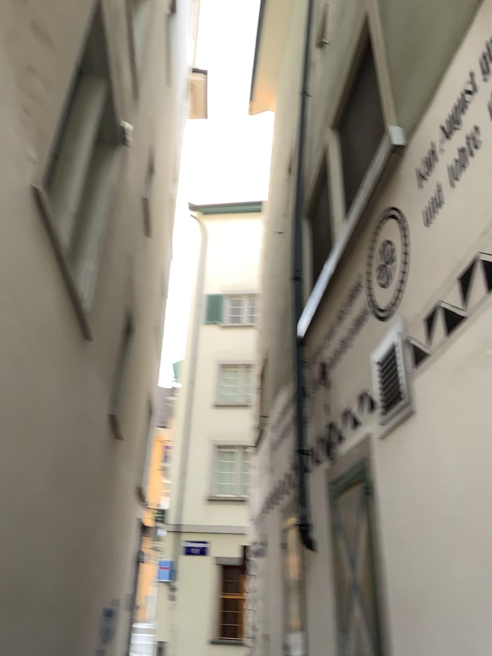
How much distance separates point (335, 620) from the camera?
4.02 meters

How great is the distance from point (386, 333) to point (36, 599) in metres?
2.84

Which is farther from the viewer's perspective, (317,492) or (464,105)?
(317,492)

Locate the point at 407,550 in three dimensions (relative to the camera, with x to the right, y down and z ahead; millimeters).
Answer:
(803, 1125, 2754)

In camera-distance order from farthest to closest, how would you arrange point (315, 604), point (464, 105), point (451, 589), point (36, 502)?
1. point (315, 604)
2. point (36, 502)
3. point (464, 105)
4. point (451, 589)

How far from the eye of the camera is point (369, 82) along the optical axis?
13.1 ft

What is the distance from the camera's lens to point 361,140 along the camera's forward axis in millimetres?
4062

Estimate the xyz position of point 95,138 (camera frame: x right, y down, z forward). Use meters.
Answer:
(-1.33, -1.65, 4.82)

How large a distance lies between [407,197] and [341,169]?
169 cm

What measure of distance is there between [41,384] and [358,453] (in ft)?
6.88

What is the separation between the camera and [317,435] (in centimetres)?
493

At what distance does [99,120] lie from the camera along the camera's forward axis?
4797 millimetres

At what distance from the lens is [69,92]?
4.28m

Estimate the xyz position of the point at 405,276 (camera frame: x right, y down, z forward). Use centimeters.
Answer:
(88, -27, 305)

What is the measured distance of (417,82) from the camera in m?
2.99

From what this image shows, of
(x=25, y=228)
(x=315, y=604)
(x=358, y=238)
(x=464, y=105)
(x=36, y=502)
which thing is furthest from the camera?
(x=315, y=604)

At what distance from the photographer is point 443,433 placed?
245cm

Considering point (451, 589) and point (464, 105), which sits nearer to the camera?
point (451, 589)

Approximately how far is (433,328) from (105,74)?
3.61 meters

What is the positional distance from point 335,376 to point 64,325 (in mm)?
2103

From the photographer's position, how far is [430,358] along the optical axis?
264 centimetres

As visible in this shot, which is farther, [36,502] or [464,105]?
[36,502]

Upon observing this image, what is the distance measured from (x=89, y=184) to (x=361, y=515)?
3499 millimetres
